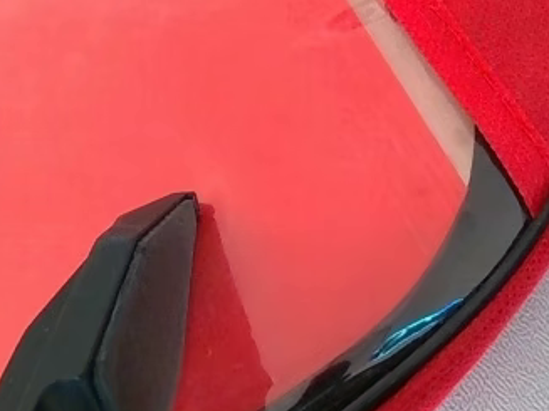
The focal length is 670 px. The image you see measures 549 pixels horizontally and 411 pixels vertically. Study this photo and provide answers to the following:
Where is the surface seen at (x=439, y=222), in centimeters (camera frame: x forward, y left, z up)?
(12.3, -3.1, -0.3)

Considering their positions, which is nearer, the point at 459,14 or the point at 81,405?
the point at 81,405

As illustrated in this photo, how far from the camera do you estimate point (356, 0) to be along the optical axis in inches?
5.88

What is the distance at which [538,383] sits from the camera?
0.121m

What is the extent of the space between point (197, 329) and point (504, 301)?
0.181ft

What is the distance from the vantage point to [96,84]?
0.488 ft

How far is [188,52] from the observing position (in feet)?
0.488

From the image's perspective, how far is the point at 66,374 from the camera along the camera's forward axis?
7.8cm

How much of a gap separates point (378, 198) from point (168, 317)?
0.046 metres

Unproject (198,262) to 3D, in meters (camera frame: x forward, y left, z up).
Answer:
(0.127, 0.014, -0.011)

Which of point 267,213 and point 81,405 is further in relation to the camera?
point 267,213

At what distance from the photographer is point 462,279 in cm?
11.7

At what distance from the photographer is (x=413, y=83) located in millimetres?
137

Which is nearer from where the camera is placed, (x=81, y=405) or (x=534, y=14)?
(x=81, y=405)

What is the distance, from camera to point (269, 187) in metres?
0.132

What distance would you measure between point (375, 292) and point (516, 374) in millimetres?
32

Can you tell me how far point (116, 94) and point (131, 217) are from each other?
0.141ft

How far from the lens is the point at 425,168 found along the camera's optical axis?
0.422 feet

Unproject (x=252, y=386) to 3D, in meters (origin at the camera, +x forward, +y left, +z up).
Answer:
(0.115, 0.003, -0.031)

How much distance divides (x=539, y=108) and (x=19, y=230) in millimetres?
106
